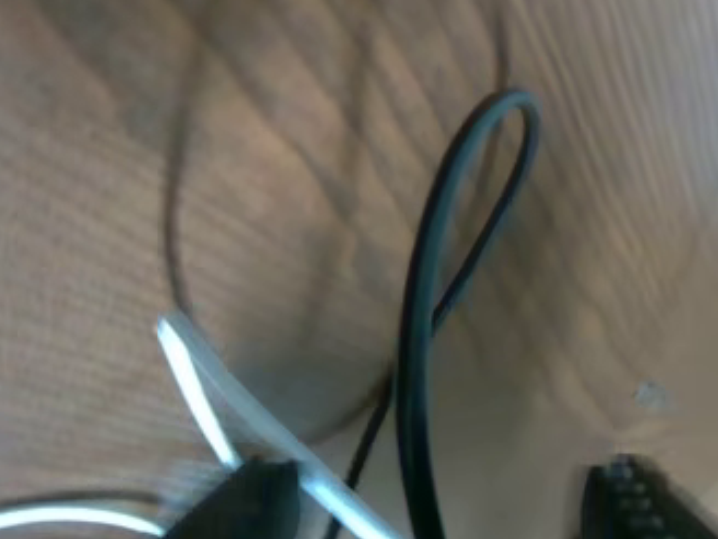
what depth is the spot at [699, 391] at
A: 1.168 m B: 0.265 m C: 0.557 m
C
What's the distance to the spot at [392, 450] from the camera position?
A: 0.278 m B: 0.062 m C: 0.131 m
A
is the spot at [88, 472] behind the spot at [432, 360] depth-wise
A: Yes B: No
B
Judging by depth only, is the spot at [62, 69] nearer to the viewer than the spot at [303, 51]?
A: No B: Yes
B
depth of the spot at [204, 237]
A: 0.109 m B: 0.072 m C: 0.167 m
C
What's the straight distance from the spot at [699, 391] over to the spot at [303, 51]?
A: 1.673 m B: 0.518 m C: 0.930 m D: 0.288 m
B
